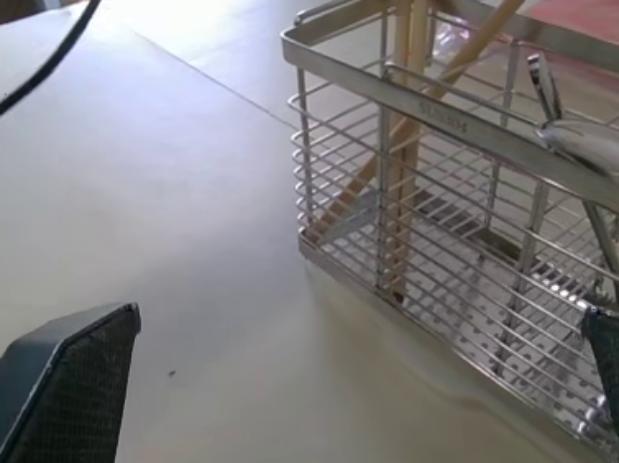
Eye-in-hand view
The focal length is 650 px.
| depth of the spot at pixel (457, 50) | 32 cm. |
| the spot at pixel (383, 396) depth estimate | 30 cm. |
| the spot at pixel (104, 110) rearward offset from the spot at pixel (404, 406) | 24 cm. |
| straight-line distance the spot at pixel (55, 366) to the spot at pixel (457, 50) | 29 cm. |
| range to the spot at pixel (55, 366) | 7 cm. |
